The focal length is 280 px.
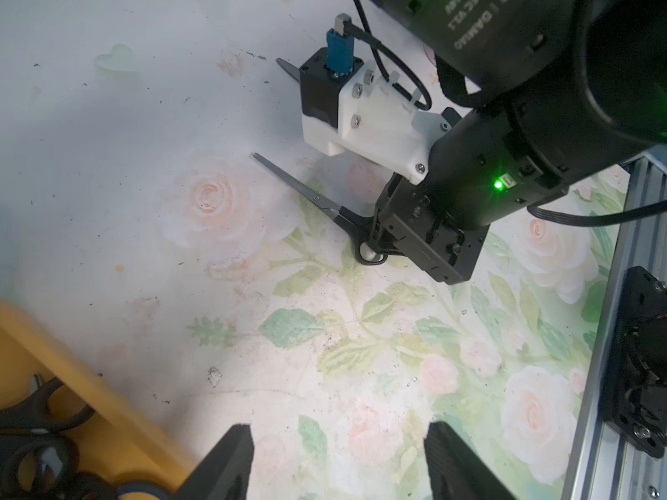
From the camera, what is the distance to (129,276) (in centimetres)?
21.0

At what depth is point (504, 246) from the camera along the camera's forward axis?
30.7 cm

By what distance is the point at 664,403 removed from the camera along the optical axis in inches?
10.67

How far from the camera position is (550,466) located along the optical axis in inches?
9.48

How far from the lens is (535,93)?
11.7 centimetres

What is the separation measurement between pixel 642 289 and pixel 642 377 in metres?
0.102

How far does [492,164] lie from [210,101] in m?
0.256

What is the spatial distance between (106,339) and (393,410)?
217 millimetres

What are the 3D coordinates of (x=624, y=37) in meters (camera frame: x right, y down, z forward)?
(0.093, -0.063, 0.090)

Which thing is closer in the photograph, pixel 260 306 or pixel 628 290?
pixel 260 306

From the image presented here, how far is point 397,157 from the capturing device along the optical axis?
16.6 cm

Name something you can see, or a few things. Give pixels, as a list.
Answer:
- storage box [11,337]

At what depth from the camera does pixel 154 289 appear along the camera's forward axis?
0.211 metres

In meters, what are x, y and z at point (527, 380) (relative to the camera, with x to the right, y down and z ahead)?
(0.188, 0.119, 0.262)

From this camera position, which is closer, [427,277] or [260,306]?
[260,306]

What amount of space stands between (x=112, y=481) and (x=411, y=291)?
0.816 feet

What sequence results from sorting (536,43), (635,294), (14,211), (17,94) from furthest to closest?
(635,294) > (17,94) > (14,211) > (536,43)

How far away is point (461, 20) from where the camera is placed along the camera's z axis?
0.345 feet
